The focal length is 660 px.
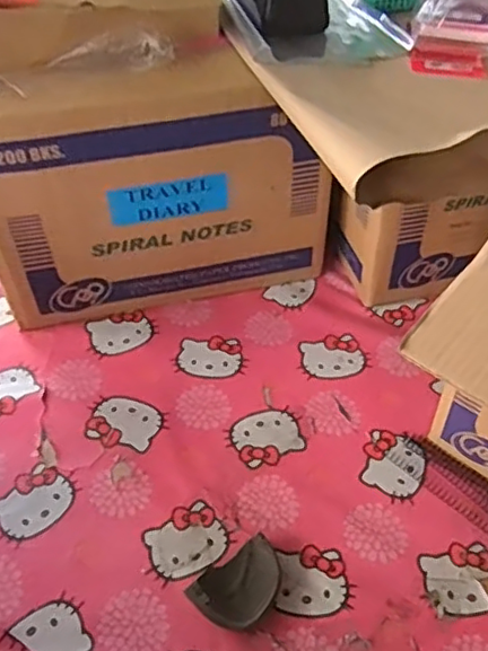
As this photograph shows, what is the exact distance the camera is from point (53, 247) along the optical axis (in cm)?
79.6

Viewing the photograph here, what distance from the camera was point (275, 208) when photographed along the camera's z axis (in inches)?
32.78

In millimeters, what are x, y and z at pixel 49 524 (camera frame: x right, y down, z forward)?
(-199, 204, 674)

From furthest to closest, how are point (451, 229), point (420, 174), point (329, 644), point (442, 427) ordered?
1. point (451, 229)
2. point (442, 427)
3. point (420, 174)
4. point (329, 644)

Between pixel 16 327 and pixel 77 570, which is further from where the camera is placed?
pixel 16 327

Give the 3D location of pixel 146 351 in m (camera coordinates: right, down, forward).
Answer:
(-0.122, 0.034, 0.847)

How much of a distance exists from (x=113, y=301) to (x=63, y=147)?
22.3 centimetres

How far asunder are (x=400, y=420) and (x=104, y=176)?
0.428 meters

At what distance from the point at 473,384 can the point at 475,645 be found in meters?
0.275

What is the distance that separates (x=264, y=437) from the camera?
744 mm

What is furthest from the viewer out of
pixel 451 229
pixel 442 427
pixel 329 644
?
pixel 451 229

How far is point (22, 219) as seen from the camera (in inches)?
29.96

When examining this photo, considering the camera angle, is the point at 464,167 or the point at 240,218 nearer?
the point at 464,167

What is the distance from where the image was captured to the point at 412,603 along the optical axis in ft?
1.959

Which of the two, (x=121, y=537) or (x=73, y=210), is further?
(x=73, y=210)

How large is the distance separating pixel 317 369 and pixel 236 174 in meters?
0.250

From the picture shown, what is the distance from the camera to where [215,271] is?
884mm

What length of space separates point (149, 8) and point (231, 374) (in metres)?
0.395

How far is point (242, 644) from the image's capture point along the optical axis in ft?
1.876

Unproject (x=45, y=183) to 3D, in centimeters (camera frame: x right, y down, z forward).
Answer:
(-20.9, -14.8, 73.7)

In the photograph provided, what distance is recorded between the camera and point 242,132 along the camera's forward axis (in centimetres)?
75.0

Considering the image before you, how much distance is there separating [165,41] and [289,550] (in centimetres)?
53.0

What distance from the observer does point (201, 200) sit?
79.7cm
